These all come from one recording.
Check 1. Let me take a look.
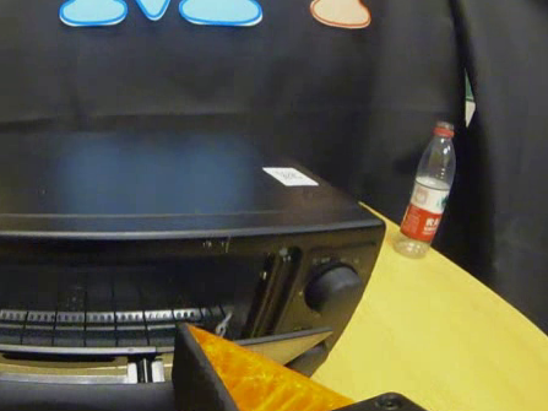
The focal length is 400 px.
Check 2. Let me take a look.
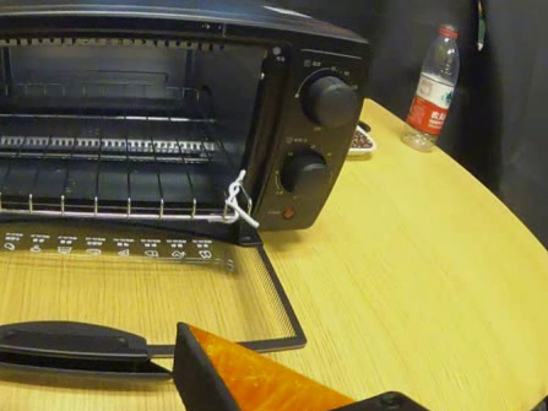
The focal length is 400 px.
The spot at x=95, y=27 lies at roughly 0.187 meters from the camera.
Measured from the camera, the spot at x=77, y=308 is 0.229 meters away.
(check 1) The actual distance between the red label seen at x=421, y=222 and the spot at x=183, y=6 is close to 0.542 meters.
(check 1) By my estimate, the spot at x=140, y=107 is 0.622 meters from the camera.
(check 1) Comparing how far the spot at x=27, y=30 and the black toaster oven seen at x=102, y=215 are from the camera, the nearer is the black toaster oven seen at x=102, y=215.
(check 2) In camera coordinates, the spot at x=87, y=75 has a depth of 0.404 meters.
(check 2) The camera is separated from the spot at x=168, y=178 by 0.320 meters.
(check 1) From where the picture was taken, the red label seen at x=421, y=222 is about 0.567 meters away.
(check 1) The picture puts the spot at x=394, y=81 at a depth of 0.847 meters.
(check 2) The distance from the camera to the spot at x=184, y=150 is 0.366 meters.
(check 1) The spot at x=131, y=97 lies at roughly 0.610 meters from the camera.
